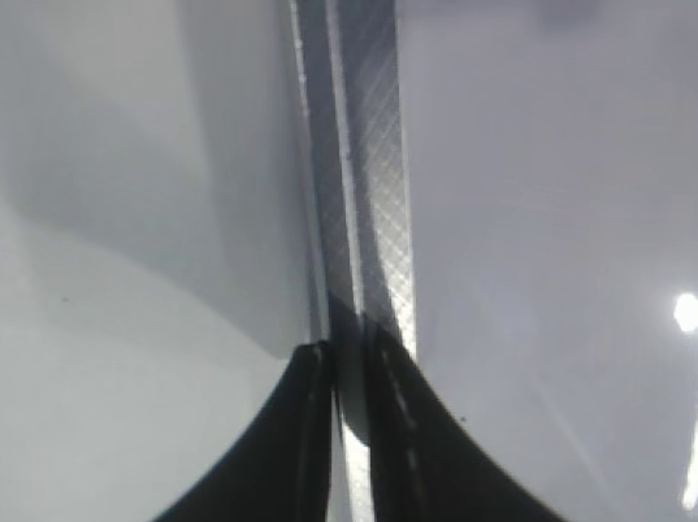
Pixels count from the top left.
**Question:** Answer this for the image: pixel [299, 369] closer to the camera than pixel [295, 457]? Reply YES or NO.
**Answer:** NO

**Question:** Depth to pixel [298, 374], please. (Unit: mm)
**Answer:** Looks like 103 mm.

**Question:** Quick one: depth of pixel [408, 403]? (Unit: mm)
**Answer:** Pixel [408, 403] sits about 95 mm away.

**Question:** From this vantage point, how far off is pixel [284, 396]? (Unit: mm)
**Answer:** Depth: 97 mm.

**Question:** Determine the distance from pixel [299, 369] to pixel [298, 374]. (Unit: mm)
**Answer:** Approximately 3 mm.

